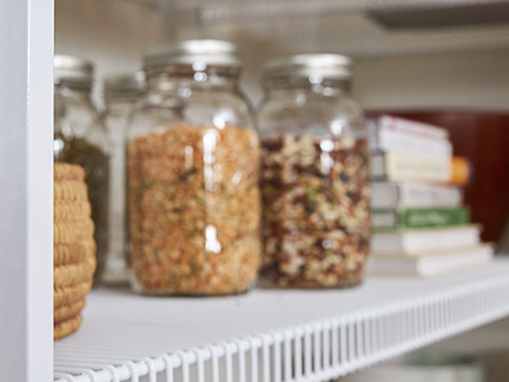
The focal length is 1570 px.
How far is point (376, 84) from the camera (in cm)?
199.5
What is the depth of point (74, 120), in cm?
114.3
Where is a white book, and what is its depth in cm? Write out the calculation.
Pixel: (430, 262)
Edges: (367, 269), (491, 256)
Size in pixels = √((491 - 367)² + (269 - 256)²) = 125 px
Real size ≈ 10.6 cm
Distance = focal length · real size / size in pixels = 1570 · 10.6 / 125 = 133.1 cm
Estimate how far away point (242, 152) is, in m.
1.096
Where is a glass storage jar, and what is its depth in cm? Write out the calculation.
Pixel: (193, 175)
Edges: (191, 40), (193, 292)
Size in pixels = √((193 - 191)² + (292 - 40)²) = 252 px
Real size ≈ 17.6 cm
Distance = focal length · real size / size in pixels = 1570 · 17.6 / 252 = 109.7 cm
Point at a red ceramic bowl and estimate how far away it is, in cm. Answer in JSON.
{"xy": [487, 158], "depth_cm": 162.8}
